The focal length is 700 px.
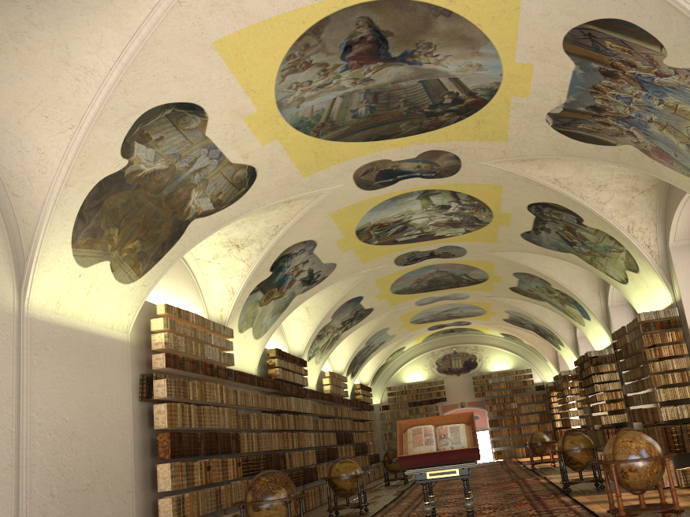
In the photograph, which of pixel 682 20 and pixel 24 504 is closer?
pixel 682 20

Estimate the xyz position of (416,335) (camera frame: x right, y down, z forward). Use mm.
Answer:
(4009, 4293, 38934)

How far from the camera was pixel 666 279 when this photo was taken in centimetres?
1616

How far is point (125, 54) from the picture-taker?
358 inches

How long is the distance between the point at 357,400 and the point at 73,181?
27.6 m

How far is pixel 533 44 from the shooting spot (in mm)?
10425

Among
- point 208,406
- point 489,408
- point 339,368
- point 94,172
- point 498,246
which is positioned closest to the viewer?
point 94,172

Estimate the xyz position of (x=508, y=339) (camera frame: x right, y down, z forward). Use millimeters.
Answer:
(9673, 4789, 41204)

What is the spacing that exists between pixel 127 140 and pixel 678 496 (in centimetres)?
1188

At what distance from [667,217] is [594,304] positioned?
8354 mm

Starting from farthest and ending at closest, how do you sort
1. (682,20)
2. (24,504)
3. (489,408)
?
(489,408) > (24,504) > (682,20)

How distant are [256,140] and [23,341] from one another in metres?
5.07

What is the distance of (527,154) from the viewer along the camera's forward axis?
1444cm

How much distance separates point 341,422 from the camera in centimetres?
2959

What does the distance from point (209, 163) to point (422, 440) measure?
5.95 m

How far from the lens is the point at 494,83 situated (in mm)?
11772

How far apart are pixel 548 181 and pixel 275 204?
6117 millimetres

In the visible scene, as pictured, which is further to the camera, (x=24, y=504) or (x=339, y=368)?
(x=339, y=368)

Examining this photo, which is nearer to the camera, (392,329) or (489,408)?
(392,329)

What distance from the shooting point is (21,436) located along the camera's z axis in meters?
9.78

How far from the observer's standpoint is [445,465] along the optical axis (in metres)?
10.7

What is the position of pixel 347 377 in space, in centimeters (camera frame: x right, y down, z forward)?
(12, 583, 3407)

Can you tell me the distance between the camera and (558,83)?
11.3 m
